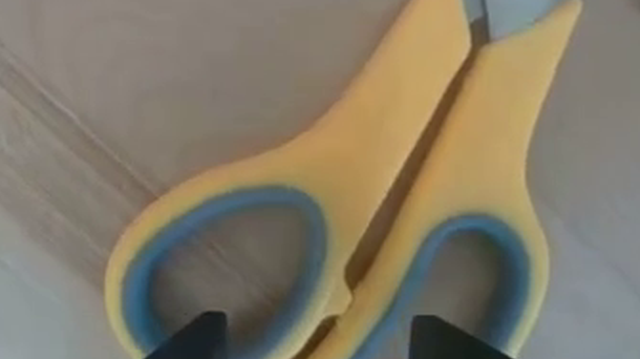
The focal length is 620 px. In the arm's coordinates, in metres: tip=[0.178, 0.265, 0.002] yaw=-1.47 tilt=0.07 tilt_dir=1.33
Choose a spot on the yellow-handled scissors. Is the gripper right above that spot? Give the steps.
Yellow-handled scissors: at (329, 172)
Where the gripper would land: (319, 328)
Error right in the image ≈ 0.001 m
Error up in the image ≈ 0.028 m
Image right, in the arm's axes = (cos(yaw), sin(yaw)) = (cos(-1.47), sin(-1.47)) = (0.101, -0.995)
Image up, in the arm's axes = (-sin(yaw), cos(yaw)) = (0.995, 0.101)
Move = error right · image right + error up · image up = 0.001 · (0.101, -0.995) + 0.028 · (0.995, 0.101) = (0.028, 0.002) m
Goal = tip + move = (0.178, 0.265) + (0.028, 0.002) = (0.206, 0.267) m
Distance to move = √(0.028² + 0.002²) = 0.028 m
Lined up (within 0.02 m)? 0.028 ≥ 0.02, so no
